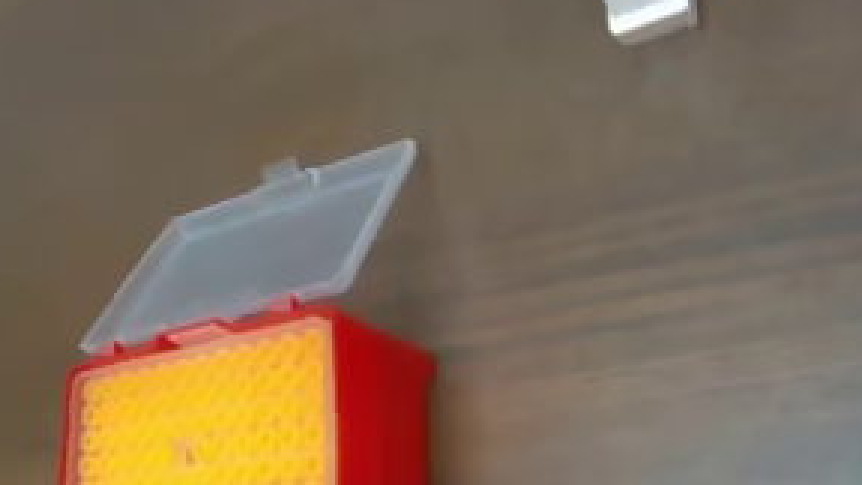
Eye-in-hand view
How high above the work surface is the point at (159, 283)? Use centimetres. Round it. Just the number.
2
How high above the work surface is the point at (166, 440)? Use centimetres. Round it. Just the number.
6
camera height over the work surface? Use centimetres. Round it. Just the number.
28
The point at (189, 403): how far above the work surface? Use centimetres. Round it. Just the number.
6
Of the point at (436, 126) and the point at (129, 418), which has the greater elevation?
point at (129, 418)
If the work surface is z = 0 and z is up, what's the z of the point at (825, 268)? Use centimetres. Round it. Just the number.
0
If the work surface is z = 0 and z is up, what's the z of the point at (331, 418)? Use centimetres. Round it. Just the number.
6
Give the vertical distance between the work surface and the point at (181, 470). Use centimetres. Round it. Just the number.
6
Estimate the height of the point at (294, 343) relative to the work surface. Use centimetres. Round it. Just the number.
6
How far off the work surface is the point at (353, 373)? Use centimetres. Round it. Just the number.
5
